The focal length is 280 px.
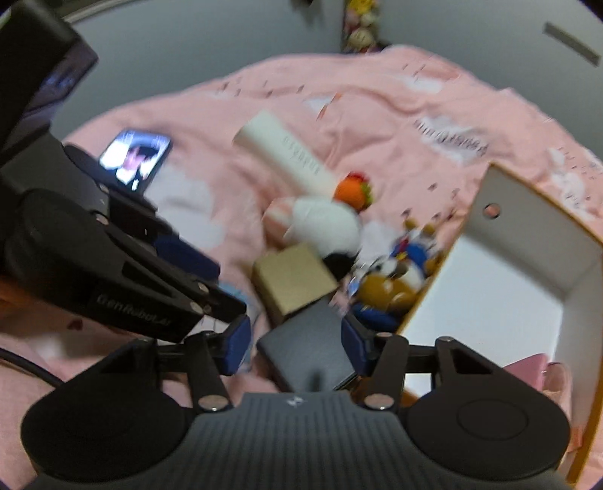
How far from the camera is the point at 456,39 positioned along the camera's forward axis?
4.009 ft

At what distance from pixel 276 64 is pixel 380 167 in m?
0.42

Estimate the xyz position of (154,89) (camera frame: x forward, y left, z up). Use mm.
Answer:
(1067, 691, 802)

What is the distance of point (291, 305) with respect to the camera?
0.24 meters

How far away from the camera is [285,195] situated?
0.34m

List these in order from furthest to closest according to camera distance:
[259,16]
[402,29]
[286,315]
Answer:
[402,29] → [259,16] → [286,315]

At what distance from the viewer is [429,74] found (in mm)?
650

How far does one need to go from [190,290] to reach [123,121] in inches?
10.97

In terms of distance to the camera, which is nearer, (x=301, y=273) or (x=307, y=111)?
(x=301, y=273)

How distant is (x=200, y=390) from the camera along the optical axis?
0.200 ft

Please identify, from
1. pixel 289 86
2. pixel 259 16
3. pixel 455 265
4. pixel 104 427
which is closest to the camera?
pixel 104 427

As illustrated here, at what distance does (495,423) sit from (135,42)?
4.833 feet

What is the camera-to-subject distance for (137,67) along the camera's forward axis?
92.3 centimetres

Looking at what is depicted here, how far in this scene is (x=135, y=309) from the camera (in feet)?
0.30

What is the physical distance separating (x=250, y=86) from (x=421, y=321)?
570 mm

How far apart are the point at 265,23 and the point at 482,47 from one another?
136.6 centimetres

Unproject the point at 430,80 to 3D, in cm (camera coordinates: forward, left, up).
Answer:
(56.6, -34.1, 44.9)

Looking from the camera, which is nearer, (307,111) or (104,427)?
(104,427)

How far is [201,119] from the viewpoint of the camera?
31.0 centimetres

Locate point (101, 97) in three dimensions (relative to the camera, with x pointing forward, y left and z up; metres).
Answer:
(0.885, 0.878, 0.706)

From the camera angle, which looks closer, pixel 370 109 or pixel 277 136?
pixel 277 136

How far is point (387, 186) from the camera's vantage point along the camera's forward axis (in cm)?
36.7

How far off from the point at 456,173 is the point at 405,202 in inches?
8.08
